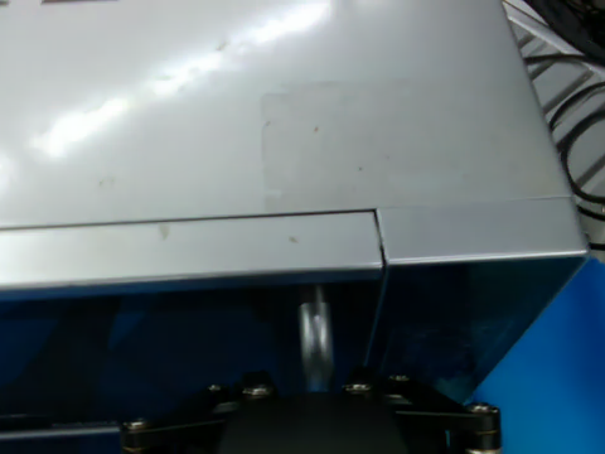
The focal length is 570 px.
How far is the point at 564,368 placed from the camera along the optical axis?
1.413 ft

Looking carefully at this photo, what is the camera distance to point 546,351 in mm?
439

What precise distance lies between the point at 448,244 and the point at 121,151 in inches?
5.12

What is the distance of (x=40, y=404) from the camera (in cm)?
32.6

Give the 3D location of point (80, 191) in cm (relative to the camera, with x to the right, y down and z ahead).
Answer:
(-8.3, -1.3, 21.6)

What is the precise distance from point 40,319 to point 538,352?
1.189 ft

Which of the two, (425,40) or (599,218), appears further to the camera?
(599,218)

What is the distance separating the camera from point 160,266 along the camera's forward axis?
20.1cm

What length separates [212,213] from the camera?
8.33 inches

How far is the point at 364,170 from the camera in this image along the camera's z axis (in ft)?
0.725

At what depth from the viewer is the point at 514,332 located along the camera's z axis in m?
0.264

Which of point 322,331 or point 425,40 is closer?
point 322,331

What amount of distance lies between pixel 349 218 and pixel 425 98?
67mm

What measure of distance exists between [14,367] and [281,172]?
16.4cm

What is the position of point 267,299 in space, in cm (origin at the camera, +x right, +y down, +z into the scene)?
(-1.3, 2.8, 21.9)

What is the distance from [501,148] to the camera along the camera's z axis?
22.6 centimetres

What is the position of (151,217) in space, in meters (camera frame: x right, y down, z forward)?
(-0.055, -0.003, 0.210)

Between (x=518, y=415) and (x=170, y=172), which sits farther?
(x=518, y=415)

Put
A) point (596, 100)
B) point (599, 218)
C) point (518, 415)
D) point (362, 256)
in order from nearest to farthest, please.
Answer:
point (362, 256), point (518, 415), point (599, 218), point (596, 100)

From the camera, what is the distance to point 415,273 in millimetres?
208

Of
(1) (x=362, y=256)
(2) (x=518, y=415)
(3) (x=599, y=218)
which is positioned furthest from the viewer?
(3) (x=599, y=218)

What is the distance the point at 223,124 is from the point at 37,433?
259 millimetres

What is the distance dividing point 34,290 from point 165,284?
44 millimetres
